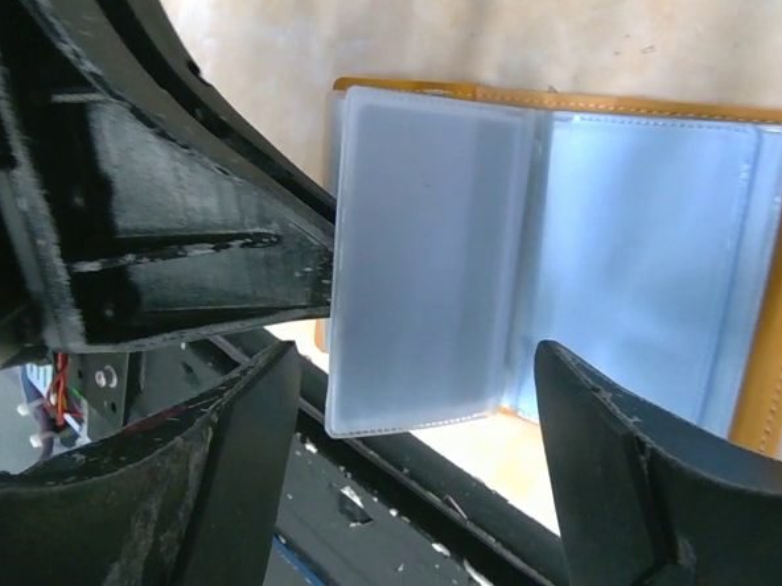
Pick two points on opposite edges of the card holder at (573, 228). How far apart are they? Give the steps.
Real size ≈ 10.5 cm
Edges: (335, 261), (766, 270)
Size in pixels = √((766 − 335)² + (270 − 261)²) = 431 px
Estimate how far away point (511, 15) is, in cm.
17.3
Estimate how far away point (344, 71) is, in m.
0.213
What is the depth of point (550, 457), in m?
0.128
